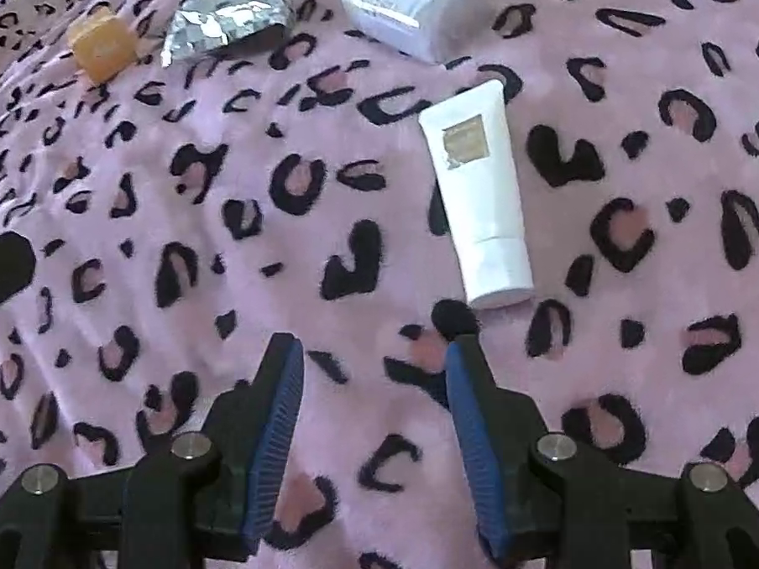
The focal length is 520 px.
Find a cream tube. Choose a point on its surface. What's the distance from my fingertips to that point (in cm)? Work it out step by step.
Where the fingertips would meet: pixel (375, 350), depth ~ 12.9 cm
Cream tube: pixel (463, 128), depth ~ 23.9 cm
Ahead = object depth - fingertip depth = 23.9 - 12.9 = 11.0 cm
Right of the fingertips ~ 4.3 cm
Down from the fingertips ~ -7.4 cm
Total distance = sqrt(ahead**2 + right**2 + down**2) = sqrt(11.0**2 + 4.3**2 + (-7.4)**2) = 13.9 cm
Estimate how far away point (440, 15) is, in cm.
27.8
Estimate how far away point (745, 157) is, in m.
0.205
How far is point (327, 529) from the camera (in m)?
0.186
